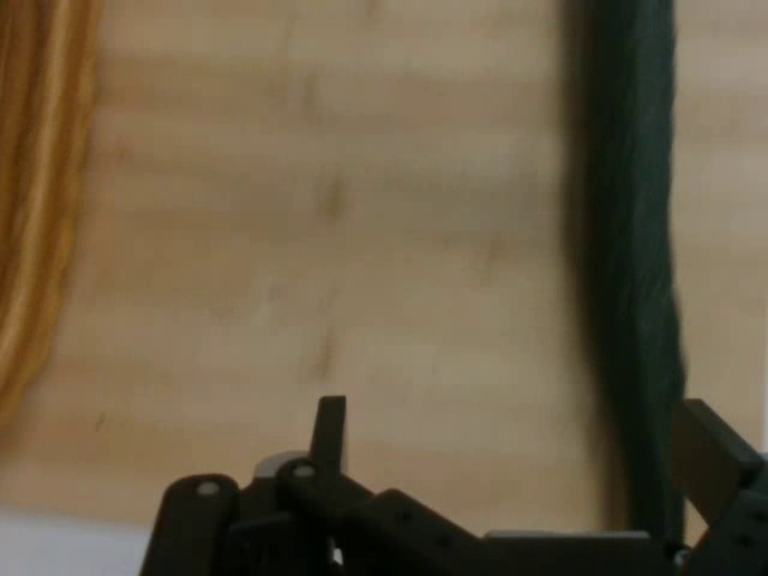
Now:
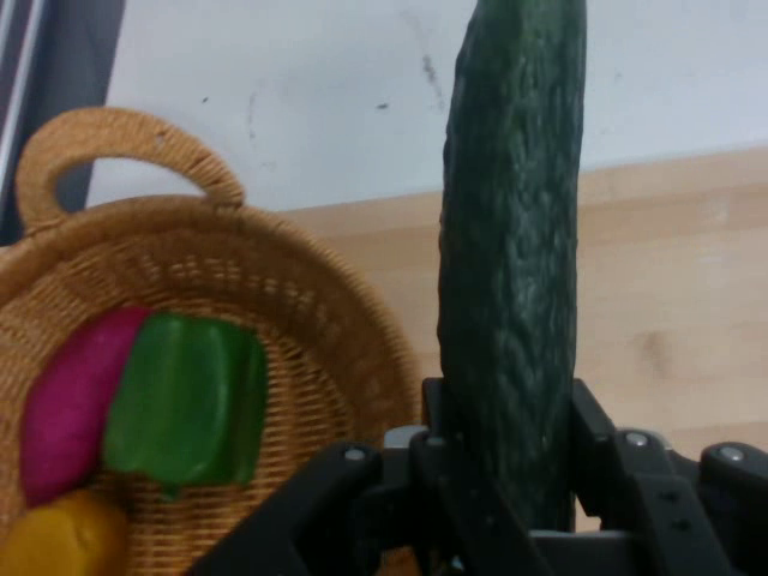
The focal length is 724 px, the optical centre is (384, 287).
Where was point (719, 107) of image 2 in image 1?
out of view
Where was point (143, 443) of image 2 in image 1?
out of view
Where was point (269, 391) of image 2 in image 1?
out of view
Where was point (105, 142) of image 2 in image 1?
out of view
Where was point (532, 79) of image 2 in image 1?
out of view
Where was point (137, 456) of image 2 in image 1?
out of view
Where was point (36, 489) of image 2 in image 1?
out of view
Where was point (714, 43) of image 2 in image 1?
out of view
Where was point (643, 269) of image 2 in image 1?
out of view
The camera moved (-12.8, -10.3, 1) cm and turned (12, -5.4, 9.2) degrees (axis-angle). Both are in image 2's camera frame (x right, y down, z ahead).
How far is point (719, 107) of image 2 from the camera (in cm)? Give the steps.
Same point in image 1: out of view, so can't triangulate
Estimated depth ~ 38.7 cm
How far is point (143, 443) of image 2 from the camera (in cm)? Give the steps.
Same point in image 1: out of view, so can't triangulate
Estimated depth ~ 31.1 cm
